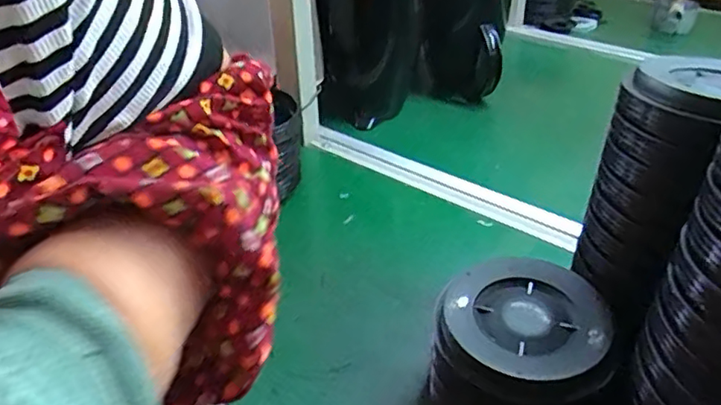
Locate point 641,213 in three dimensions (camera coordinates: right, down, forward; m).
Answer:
(0.187, 0.007, 0.389)

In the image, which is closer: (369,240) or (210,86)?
(210,86)

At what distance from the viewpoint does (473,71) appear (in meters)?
0.85

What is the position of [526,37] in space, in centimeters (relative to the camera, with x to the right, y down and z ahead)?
(31.3, -31.1, 110.2)

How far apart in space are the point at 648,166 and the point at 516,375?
0.517 ft

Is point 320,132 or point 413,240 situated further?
point 320,132

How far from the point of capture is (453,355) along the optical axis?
1.261ft

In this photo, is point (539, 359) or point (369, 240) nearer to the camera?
point (539, 359)

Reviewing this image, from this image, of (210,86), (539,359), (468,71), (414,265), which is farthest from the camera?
(468,71)

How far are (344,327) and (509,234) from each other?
0.20 m

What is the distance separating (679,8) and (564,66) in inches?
8.36

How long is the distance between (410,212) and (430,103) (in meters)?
0.32

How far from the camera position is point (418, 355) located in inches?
18.73

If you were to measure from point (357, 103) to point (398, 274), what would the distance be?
320 millimetres

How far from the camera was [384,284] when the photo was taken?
1.805 feet

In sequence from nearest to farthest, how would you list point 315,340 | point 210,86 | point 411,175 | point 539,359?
point 210,86 → point 539,359 → point 315,340 → point 411,175

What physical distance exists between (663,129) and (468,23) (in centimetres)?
49.3

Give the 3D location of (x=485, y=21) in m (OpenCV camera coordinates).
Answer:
(0.169, -0.244, 0.790)

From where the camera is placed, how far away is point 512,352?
376 millimetres

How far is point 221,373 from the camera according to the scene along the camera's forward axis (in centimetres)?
24.9

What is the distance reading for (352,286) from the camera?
547 mm

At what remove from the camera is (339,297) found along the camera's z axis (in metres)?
0.54

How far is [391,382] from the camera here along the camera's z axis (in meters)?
0.46
